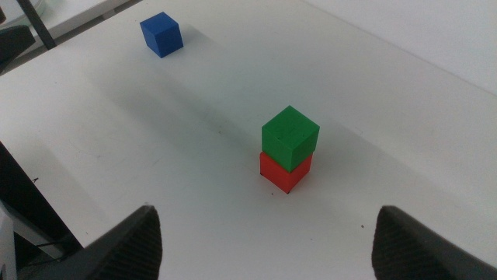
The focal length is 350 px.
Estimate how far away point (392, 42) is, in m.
0.651
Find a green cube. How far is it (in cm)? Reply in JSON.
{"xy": [290, 136], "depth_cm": 40.6}
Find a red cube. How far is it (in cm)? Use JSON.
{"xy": [283, 173], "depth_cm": 44.7}
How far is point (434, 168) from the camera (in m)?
0.495
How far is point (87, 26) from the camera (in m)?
0.778
